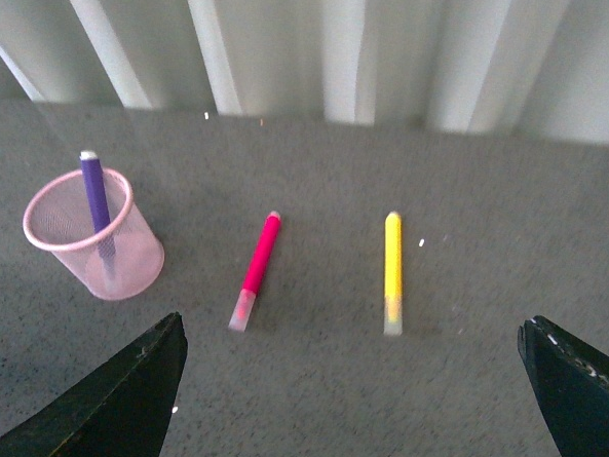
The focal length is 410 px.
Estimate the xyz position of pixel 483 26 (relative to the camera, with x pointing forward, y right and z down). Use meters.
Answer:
(0.406, 0.179, -0.203)

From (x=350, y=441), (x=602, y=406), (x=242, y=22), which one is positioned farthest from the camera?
(x=242, y=22)

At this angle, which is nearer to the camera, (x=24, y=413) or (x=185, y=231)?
(x=24, y=413)

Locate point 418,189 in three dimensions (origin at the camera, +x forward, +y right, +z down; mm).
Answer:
(455, 127, -43)

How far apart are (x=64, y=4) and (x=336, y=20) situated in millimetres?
366

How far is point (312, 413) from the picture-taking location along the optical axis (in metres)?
0.316

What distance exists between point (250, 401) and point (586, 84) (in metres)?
0.482

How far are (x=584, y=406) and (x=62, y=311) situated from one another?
0.423 meters

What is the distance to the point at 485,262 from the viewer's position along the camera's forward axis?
0.388 m

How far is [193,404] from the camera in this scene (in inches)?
12.88

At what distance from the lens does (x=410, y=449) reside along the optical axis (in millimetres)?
296

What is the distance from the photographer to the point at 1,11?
51.3 centimetres

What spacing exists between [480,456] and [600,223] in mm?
271

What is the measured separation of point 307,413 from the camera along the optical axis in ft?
1.038

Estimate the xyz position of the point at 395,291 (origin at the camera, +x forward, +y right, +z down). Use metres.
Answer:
(0.367, 0.083, 0.057)

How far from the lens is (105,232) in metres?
0.320

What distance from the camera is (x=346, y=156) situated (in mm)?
500

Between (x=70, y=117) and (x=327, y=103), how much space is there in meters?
0.365

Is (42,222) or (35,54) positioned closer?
(42,222)

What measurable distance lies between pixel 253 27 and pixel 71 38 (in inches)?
11.05

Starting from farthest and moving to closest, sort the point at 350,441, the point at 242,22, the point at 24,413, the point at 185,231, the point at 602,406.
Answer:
the point at 242,22 > the point at 185,231 > the point at 24,413 > the point at 350,441 > the point at 602,406

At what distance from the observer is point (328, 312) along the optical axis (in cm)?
36.8
